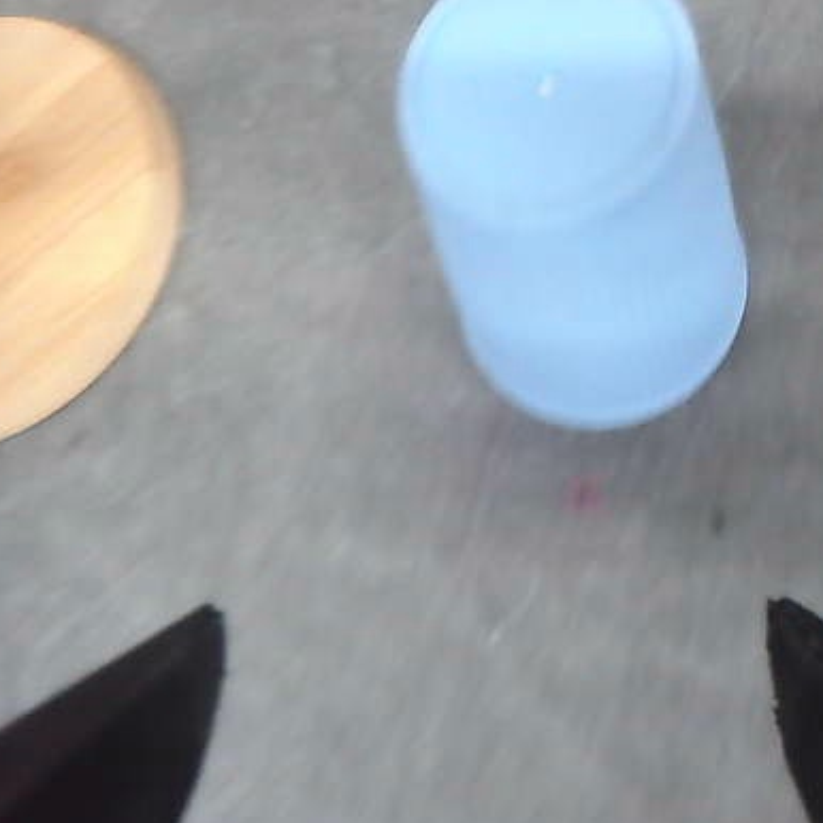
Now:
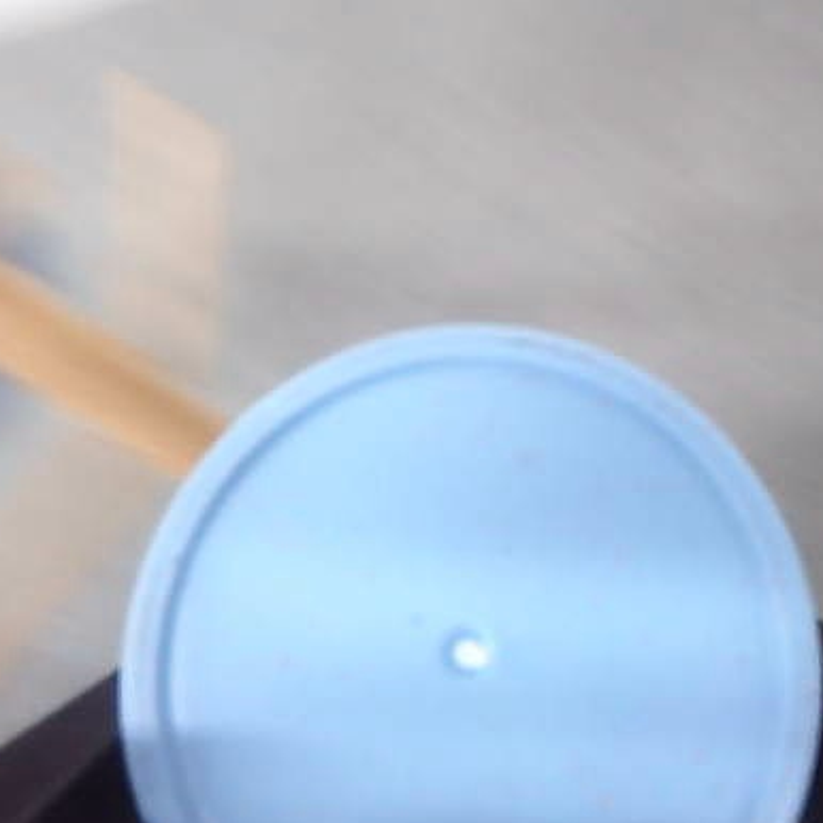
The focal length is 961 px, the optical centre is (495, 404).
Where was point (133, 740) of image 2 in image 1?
moved
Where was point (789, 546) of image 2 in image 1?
moved
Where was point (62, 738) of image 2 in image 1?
on the gripper
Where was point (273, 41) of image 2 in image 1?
out of view
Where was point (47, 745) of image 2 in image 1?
on the gripper
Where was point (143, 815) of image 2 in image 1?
on the gripper
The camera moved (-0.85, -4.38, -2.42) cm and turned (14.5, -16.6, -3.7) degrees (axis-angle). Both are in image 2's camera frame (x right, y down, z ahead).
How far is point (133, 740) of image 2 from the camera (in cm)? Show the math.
Match in image 1: it moved, so can't triangulate
Depth ≈ 8.1 cm
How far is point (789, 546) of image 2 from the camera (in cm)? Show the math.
Match in image 1: it moved, so can't triangulate
Depth ≈ 8.4 cm
